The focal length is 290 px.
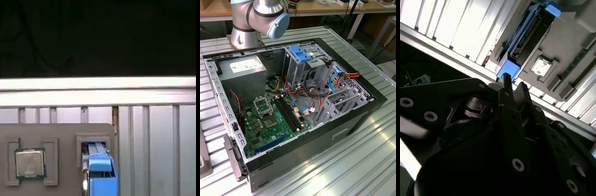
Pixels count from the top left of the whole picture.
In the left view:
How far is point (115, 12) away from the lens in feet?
4.00

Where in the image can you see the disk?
[102, 192]

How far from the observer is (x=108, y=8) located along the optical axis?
1218 mm

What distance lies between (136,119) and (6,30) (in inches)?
38.72

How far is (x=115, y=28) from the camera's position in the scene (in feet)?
4.00

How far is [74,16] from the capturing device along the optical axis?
1211 mm

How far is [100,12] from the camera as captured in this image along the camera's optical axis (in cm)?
121.6

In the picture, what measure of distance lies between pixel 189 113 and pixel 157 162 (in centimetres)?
7.7

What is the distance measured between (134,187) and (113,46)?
0.91 metres

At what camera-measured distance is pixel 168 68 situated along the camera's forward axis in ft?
4.02

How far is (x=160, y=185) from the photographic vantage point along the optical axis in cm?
37.0

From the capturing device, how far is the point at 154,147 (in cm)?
37.1

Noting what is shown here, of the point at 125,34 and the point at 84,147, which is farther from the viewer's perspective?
the point at 125,34

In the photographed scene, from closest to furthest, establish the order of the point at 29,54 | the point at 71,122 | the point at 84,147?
the point at 84,147 < the point at 71,122 < the point at 29,54

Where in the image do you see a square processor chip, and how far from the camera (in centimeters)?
(30,163), 34.2 centimeters

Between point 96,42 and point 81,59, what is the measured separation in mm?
97

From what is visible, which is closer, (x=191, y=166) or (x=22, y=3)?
(x=191, y=166)

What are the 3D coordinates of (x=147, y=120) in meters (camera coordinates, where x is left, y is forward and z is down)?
(-0.065, 0.374, 0.030)

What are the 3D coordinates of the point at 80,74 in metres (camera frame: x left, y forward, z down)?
(0.075, 1.206, -0.095)
